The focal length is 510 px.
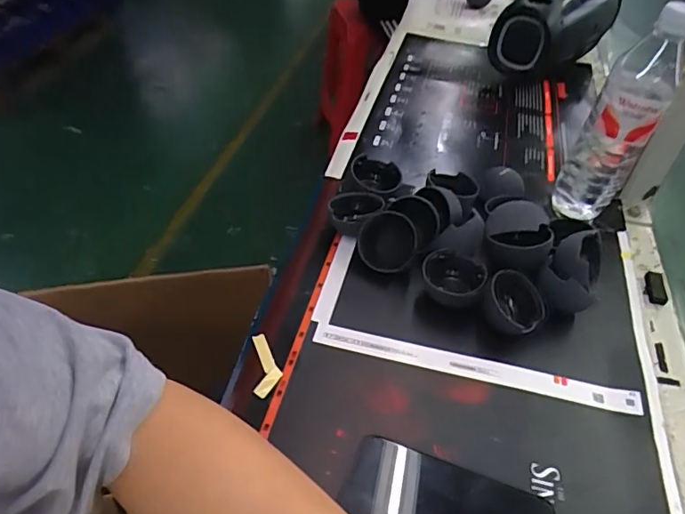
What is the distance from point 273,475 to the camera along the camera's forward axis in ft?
1.024

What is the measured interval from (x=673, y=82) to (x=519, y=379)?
339 mm

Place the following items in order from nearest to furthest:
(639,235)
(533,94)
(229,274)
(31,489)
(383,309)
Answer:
(31,489) < (383,309) < (639,235) < (533,94) < (229,274)

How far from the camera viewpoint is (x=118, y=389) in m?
0.316

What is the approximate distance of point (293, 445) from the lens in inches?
15.59

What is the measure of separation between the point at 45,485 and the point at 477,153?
2.040 ft

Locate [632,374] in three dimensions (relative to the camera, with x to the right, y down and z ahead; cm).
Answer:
(25.9, 10.6, 45.1)

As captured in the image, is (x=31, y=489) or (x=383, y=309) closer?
(x=31, y=489)

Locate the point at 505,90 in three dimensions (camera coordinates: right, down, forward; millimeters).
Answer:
(268, -270, 868)

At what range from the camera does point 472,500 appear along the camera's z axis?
1.184 ft

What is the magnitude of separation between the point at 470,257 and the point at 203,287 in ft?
2.015

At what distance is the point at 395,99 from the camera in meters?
0.809

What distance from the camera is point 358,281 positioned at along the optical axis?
525 mm

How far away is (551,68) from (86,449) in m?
0.871

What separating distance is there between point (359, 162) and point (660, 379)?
0.385 meters

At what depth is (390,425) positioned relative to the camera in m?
0.402

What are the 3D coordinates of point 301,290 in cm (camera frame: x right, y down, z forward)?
(-4.1, 3.4, 50.4)

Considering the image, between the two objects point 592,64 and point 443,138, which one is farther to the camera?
point 592,64

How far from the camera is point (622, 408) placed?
432 mm

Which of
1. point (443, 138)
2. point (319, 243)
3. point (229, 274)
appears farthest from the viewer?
point (229, 274)

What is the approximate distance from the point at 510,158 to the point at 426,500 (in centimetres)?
49.0

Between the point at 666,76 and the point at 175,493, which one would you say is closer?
the point at 175,493

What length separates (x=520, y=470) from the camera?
38.4cm
